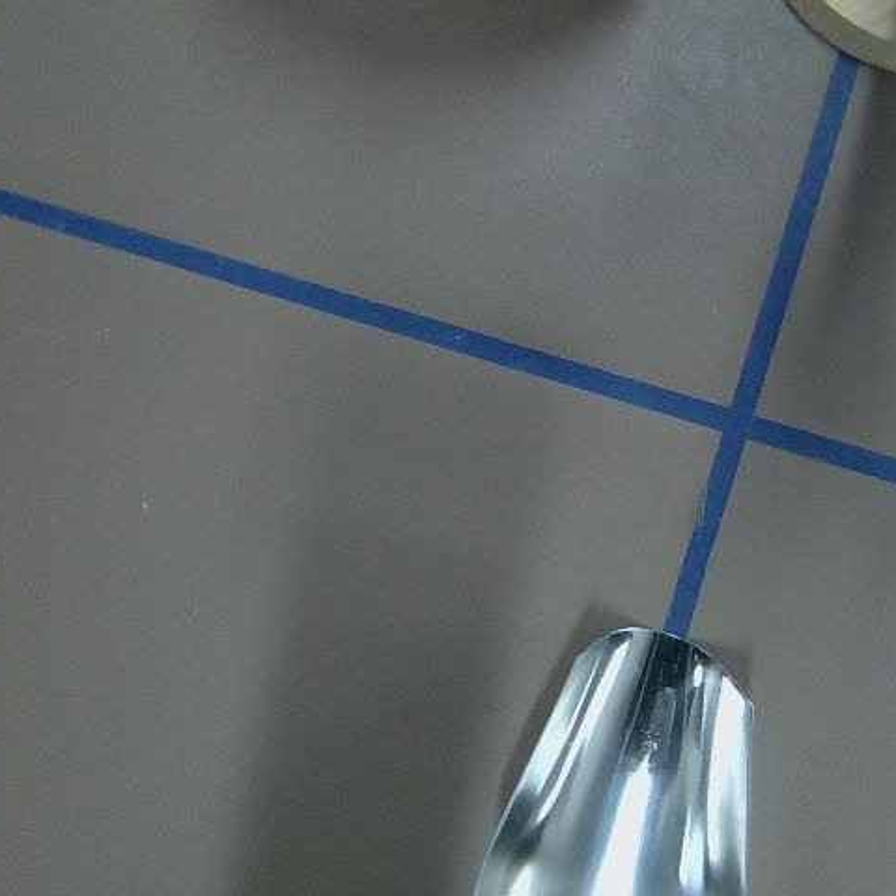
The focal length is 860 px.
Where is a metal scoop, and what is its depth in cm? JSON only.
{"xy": [630, 803], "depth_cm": 31.6}
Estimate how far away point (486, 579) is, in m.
0.35
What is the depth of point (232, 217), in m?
0.35
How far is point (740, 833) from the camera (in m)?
0.32
